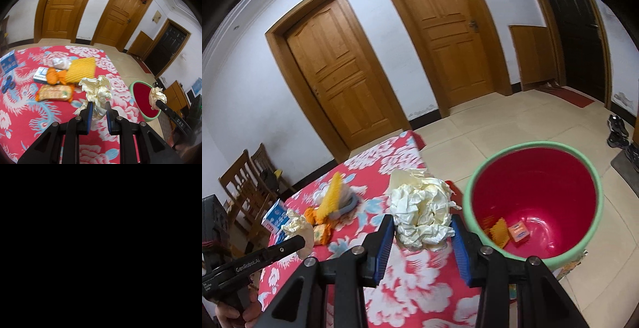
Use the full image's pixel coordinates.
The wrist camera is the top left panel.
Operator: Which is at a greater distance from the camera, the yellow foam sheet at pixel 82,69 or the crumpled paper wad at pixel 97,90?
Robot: The yellow foam sheet is the farther one.
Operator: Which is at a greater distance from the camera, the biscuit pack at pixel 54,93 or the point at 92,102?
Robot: The biscuit pack at pixel 54,93 is the farther one.
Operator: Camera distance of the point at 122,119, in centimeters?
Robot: About 7.2 cm.
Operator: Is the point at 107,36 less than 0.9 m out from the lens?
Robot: No.
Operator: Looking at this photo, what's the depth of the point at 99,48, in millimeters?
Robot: 1732 mm from the camera.
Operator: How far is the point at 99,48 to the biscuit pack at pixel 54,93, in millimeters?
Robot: About 1797 mm.
